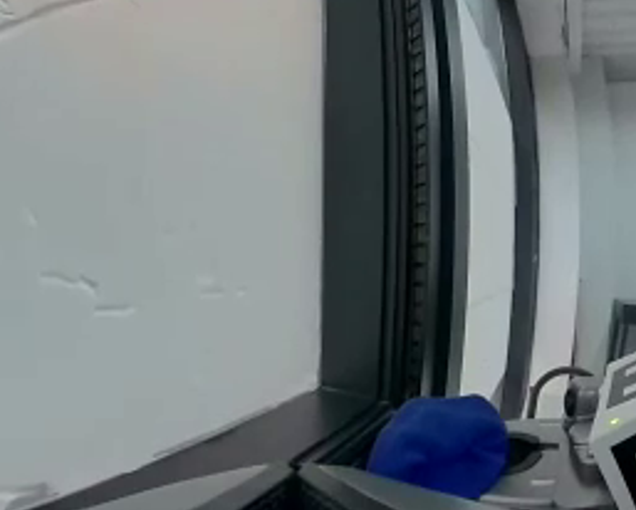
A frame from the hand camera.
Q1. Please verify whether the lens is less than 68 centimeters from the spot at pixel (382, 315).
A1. yes

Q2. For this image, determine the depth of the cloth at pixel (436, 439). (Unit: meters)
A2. 0.190 meters

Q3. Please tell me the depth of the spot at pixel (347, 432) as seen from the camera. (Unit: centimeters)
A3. 23.2 centimeters

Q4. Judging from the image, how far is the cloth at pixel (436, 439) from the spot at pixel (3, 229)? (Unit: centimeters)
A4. 23.4 centimeters

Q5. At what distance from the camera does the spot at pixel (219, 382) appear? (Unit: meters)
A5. 0.217 meters

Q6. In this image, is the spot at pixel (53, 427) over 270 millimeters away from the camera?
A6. no

